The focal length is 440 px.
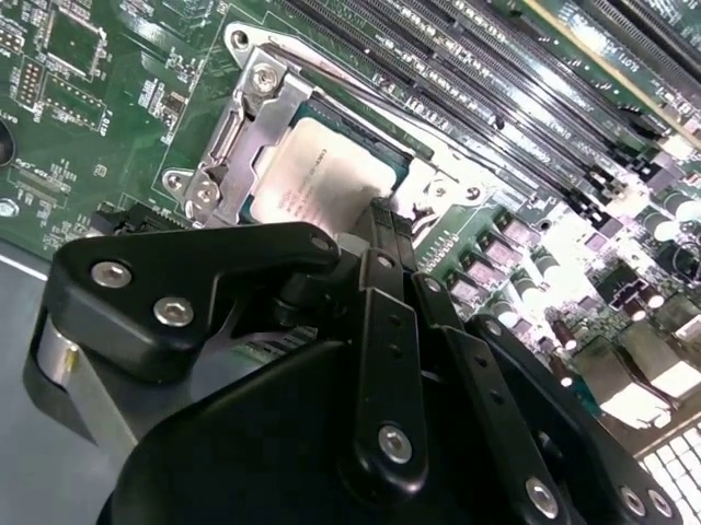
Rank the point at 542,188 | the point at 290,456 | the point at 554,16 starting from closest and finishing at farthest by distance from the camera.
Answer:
the point at 290,456, the point at 554,16, the point at 542,188

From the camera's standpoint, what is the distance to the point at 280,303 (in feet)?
0.35

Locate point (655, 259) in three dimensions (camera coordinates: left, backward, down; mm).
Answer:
(-121, -170, 0)

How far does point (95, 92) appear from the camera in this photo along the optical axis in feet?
0.48

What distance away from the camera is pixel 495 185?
6.17 inches

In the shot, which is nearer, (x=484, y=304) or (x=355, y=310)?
(x=355, y=310)

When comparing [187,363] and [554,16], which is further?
[554,16]

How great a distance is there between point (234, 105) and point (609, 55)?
11.9cm

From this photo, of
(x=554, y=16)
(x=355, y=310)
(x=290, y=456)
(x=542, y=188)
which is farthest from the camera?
(x=542, y=188)

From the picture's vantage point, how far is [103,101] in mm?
147

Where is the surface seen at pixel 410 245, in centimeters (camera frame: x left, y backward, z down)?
(-2.0, -14.4, -0.5)

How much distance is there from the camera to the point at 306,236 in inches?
4.38

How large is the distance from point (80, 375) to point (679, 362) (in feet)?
0.63

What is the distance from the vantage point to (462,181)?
6.11 inches

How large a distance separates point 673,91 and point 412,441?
0.474 ft

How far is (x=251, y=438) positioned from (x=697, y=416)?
0.18 metres

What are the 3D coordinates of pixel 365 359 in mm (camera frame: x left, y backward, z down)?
(-3, -76, 17)

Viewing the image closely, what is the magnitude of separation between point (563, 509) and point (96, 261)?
8.4 centimetres

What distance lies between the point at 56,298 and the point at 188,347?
0.02 meters

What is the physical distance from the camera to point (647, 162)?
0.14 meters

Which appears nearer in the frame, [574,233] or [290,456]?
[290,456]

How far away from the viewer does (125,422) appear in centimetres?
6.3

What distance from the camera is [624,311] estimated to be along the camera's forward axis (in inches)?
6.86
